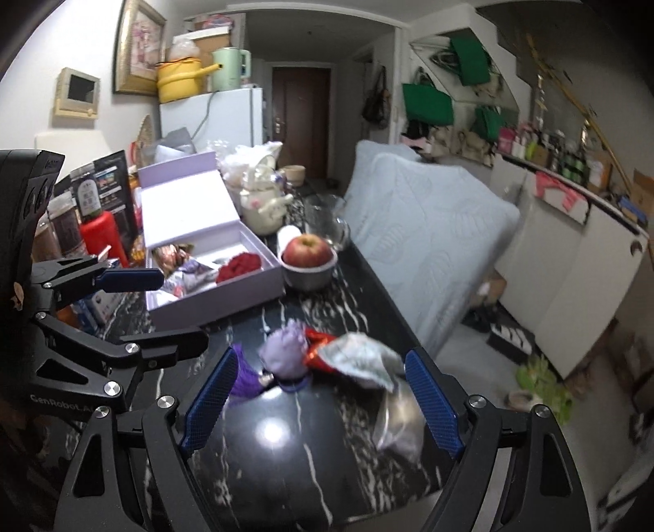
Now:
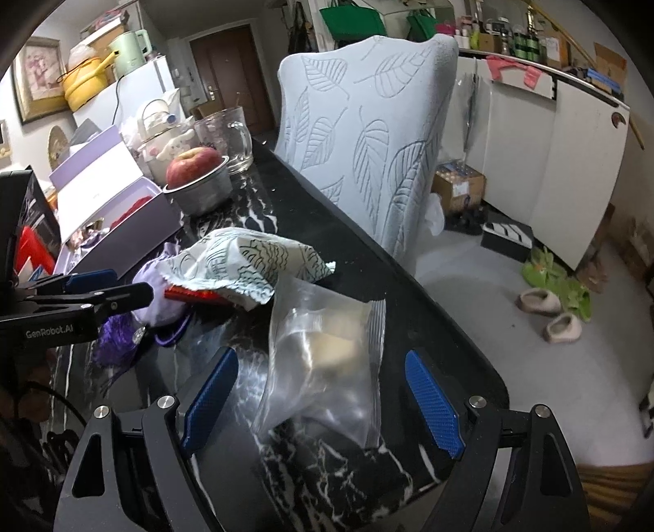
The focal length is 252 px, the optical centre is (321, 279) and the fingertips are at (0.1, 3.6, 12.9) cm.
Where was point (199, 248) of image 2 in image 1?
[343, 344]
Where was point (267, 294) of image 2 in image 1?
[389, 385]
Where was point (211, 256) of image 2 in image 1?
[362, 357]
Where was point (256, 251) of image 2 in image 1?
[386, 360]
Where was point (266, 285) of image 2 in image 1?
[390, 381]
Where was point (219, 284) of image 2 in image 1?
[364, 375]
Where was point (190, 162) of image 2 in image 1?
[311, 251]
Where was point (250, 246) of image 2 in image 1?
[384, 358]
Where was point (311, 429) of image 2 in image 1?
[386, 452]
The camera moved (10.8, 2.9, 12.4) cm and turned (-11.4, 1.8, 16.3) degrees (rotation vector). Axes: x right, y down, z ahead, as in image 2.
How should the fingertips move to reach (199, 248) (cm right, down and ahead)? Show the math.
In image 1: (343, 344)
Lens distortion: too large to triangulate
Depth ≈ 15.1 cm
Right of the camera ≈ -8.0 cm
Down from the camera ≈ -2.0 cm
From the fingertips = (right, down, depth) − fingertips = (-8.0, -2.0, 15.1) − (0.1, 3.6, 12.9) = (-8.1, -5.6, 2.2) cm
Would closing now pinch that exact spot? no
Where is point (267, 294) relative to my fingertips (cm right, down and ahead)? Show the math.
In image 1: (389, 385)
Lens distortion: too large to triangulate
Depth ≈ 12.4 cm
Right of the camera = (x − centre x) × depth / focal length = (267 − 321) × 12.4 / 252 = -2.7 cm
Down from the camera = (y − centre y) × depth / focal length = (294 − 279) × 12.4 / 252 = 0.7 cm
From the fingertips = (right, down, depth) − fingertips = (-2.7, 0.7, 12.4) − (0.1, 3.6, 12.9) = (-2.8, -2.9, -0.5) cm
Would closing now pinch that exact spot? no
